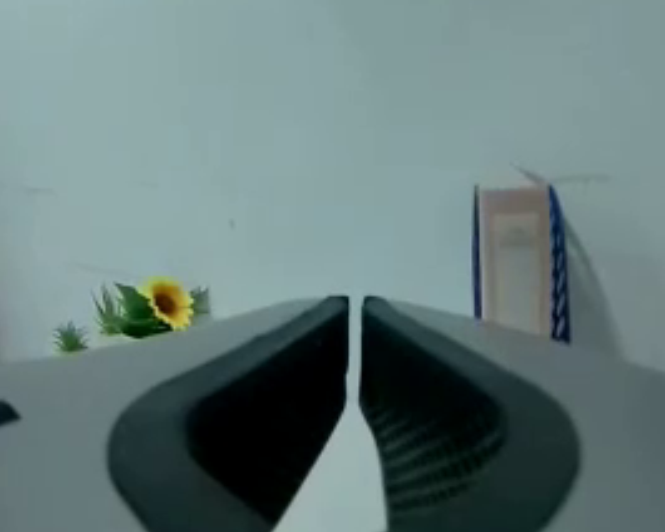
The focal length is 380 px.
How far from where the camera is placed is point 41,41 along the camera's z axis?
0.688m

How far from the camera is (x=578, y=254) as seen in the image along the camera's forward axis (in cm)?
41.4

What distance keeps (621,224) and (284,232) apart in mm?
433

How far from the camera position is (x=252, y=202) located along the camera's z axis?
551 millimetres

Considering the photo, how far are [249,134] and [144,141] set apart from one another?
22.6 centimetres

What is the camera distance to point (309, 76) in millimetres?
469

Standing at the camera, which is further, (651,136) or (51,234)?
(51,234)

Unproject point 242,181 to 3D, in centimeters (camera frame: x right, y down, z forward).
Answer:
(-13.5, -11.9, 54.9)

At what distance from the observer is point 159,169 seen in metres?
0.606

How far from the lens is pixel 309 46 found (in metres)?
0.457

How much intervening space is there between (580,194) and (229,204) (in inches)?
18.87

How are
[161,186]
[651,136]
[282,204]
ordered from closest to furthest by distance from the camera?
[651,136] → [282,204] → [161,186]

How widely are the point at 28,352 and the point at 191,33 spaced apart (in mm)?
958

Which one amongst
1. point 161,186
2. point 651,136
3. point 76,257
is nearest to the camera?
point 651,136

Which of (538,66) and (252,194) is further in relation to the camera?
(252,194)

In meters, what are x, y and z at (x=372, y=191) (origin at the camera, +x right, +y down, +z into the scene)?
(0.051, -0.092, 0.481)

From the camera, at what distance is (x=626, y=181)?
1.212 feet

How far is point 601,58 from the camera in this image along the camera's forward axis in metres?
0.336

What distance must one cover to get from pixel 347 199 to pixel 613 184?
0.330 m

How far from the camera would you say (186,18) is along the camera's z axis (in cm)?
51.8

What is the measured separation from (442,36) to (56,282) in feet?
3.057

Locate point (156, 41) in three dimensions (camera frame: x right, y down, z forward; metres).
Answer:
(-0.321, -0.369, 0.551)
